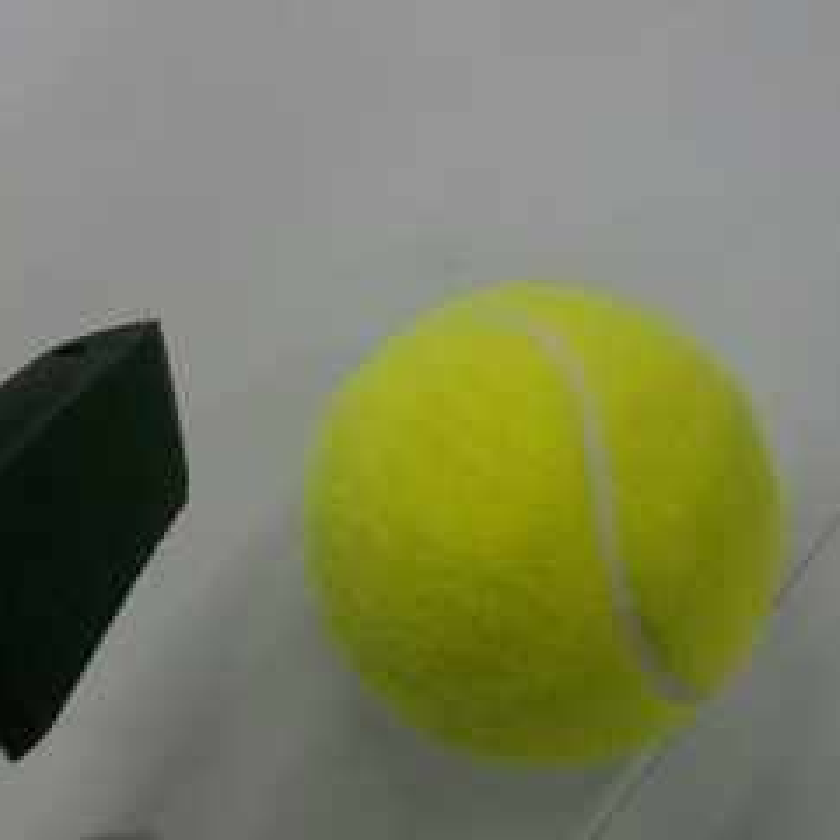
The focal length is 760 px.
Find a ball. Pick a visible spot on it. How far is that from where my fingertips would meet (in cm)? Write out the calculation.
Where the fingertips would meet: pixel (520, 387), depth ≈ 10.8 cm
Ball: pixel (547, 526), depth ≈ 8.1 cm
Ahead = object depth - fingertip depth = 8.1 - 10.8 = -2.7 cm
Right of the fingertips ≈ 0.2 cm
Down from the fingertips ≈ 1.6 cm
Distance = √(ahead² + right² + down²) = √((-2.7)² + 0.2² + 1.6²) = 3.1 cm
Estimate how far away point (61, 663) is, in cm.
7.0
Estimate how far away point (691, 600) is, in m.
0.084
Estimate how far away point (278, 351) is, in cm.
14.6
